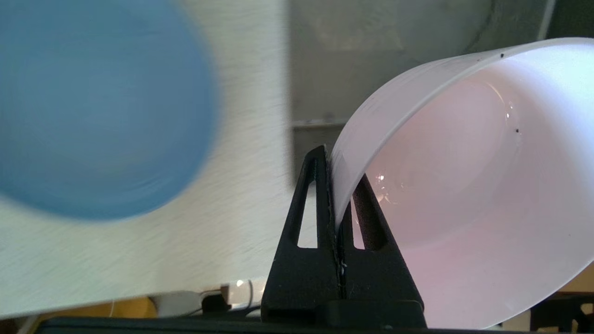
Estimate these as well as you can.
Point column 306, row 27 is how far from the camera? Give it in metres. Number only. 0.275
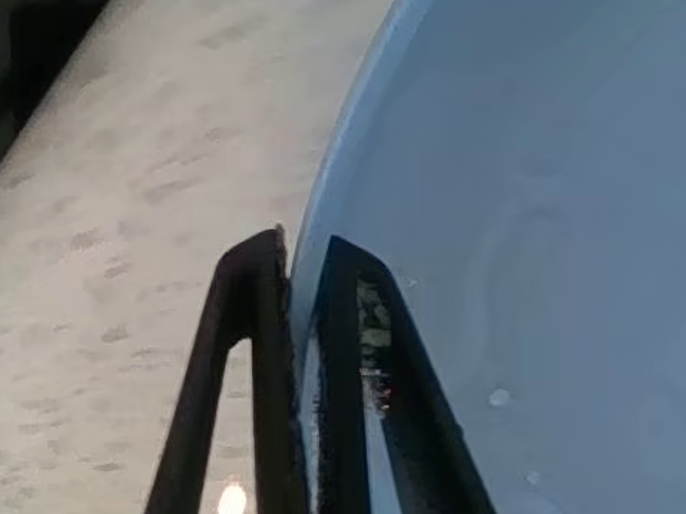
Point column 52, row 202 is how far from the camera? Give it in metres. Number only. 0.166
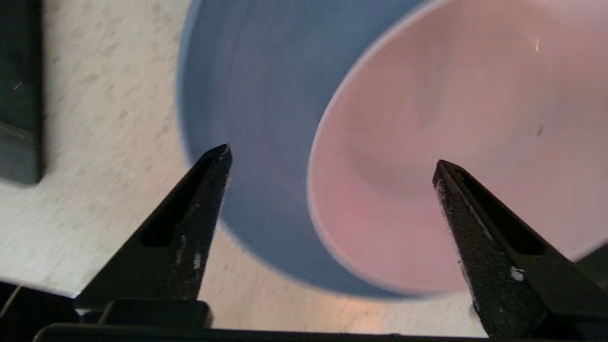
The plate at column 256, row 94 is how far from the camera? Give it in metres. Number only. 0.145
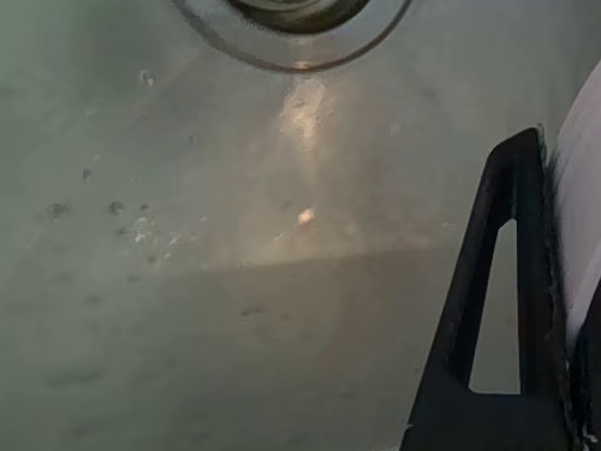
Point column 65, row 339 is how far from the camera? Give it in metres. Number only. 0.378
